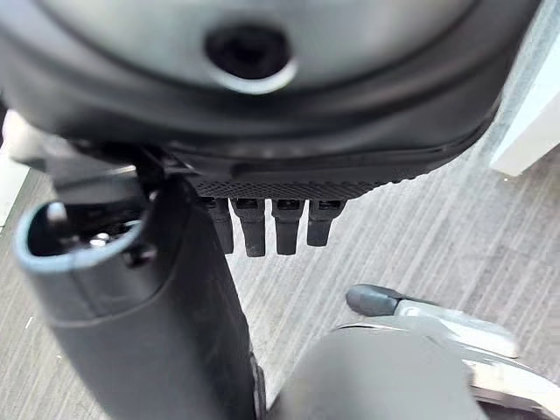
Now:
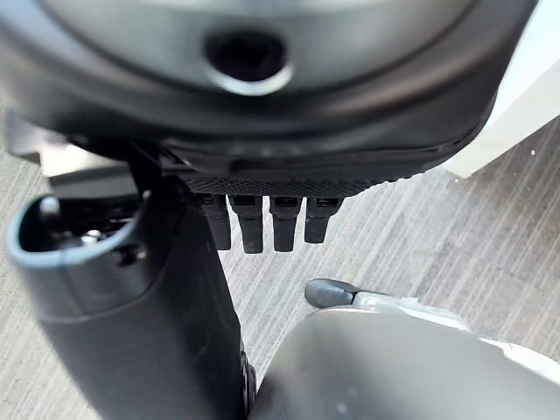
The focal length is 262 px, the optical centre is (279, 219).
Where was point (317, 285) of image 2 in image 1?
[359, 291]
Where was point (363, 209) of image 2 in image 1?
[404, 215]
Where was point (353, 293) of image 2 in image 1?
[397, 299]
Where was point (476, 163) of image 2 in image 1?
[525, 159]
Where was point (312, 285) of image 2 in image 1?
[354, 291]
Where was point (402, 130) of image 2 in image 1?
on the gripper
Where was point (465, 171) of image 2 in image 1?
[515, 169]
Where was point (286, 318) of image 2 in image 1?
[329, 328]
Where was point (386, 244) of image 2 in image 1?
[431, 250]
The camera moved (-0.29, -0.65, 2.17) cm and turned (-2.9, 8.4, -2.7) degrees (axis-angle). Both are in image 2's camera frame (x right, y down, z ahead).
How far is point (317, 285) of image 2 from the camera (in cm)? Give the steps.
Same point in image 1: (359, 291)
Lens distortion: small
With the camera's turn undone = (359, 291) rotated by (2.9, -8.4, 2.7) degrees = (315, 277)
Parallax in y = 277 − 285 = -8 px, too small to triangulate
Estimated depth ≈ 60.4 cm
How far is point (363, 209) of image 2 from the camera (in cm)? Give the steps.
Same point in image 1: (404, 215)
Lens distortion: small
With the camera's turn undone = (404, 215) rotated by (2.9, -8.4, 2.7) degrees = (360, 207)
Parallax in x = 360 − 363 = -3 px, too small to triangulate
Estimated depth ≈ 65.0 cm
